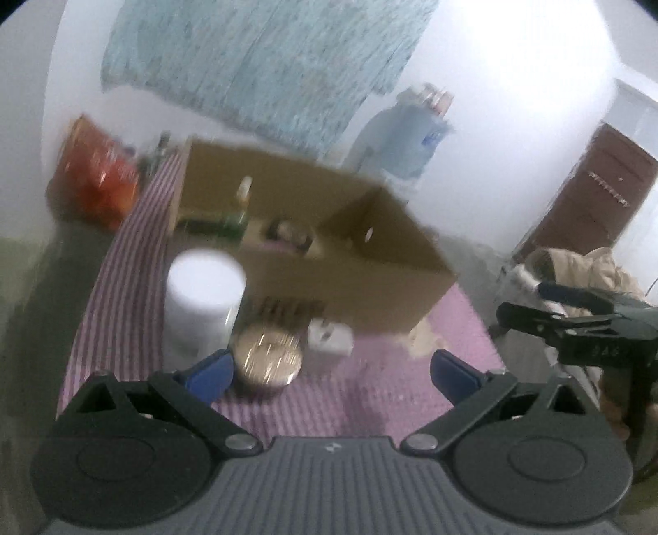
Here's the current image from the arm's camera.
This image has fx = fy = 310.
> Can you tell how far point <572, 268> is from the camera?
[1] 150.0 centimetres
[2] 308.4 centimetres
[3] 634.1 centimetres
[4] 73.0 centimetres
4
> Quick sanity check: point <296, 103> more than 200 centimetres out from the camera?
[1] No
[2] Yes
1
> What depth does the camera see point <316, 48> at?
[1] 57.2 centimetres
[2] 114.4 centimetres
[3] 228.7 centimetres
2
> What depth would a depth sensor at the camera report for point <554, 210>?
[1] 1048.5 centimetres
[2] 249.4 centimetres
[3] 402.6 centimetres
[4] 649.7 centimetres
2
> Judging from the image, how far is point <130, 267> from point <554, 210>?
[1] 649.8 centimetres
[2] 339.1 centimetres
2
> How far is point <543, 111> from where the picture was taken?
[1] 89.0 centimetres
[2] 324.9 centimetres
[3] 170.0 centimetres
3
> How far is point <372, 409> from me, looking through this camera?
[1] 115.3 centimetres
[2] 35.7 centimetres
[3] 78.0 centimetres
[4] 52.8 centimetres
2
